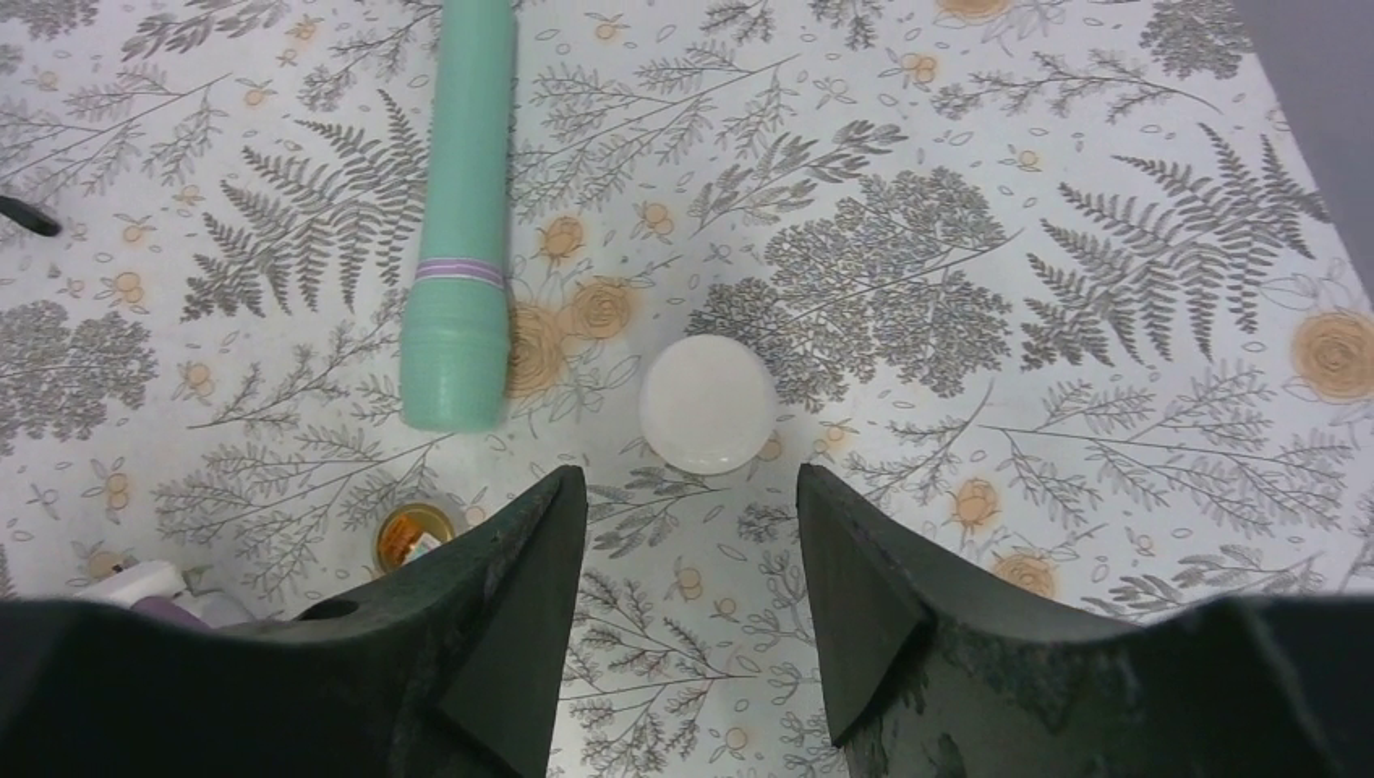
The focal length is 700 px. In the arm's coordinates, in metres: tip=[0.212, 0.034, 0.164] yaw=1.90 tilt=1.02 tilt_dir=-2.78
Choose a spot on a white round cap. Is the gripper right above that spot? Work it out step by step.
White round cap: at (705, 402)
Going straight down, the gripper lands at: (712, 492)
Offset right in the picture ≈ 0.000 m
Offset up in the picture ≈ 0.028 m
Picture right, in the arm's axes = (cos(yaw), sin(yaw)) = (cos(1.90), sin(1.90)) = (-0.323, 0.946)
Picture up, in the arm's axes = (-sin(yaw), cos(yaw)) = (-0.946, -0.323)
Move = offset right · picture right + offset up · picture up = 0.000 · (-0.323, 0.946) + 0.028 · (-0.946, -0.323) = (-0.026, -0.009) m
Goal = tip + move = (0.212, 0.034) + (-0.026, -0.009) = (0.186, 0.025) m
Distance to move = √((-0.026)² + (-0.009)²) = 0.028 m
Lined up (within 0.02 m)? 0.028 ≥ 0.02, so no
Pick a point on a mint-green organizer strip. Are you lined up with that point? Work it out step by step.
Mint-green organizer strip: at (462, 227)
Going straight down, the gripper lands at: (712, 492)
Offset right in the picture ≈ -0.103 m
Offset up in the picture ≈ 0.109 m
Picture right, in the arm's axes = (cos(yaw), sin(yaw)) = (cos(1.90), sin(1.90)) = (-0.323, 0.946)
Picture up, in the arm's axes = (-sin(yaw), cos(yaw)) = (-0.946, -0.323)
Move = offset right · picture right + offset up · picture up = -0.103 · (-0.323, 0.946) + 0.109 · (-0.946, -0.323) = (-0.070, -0.133) m
Goal = tip + move = (0.212, 0.034) + (-0.070, -0.133) = (0.142, -0.099) m
Distance to move = √((-0.070)² + (-0.133)²) = 0.150 m
Lined up (within 0.02 m)? 0.150 ≥ 0.02, so no
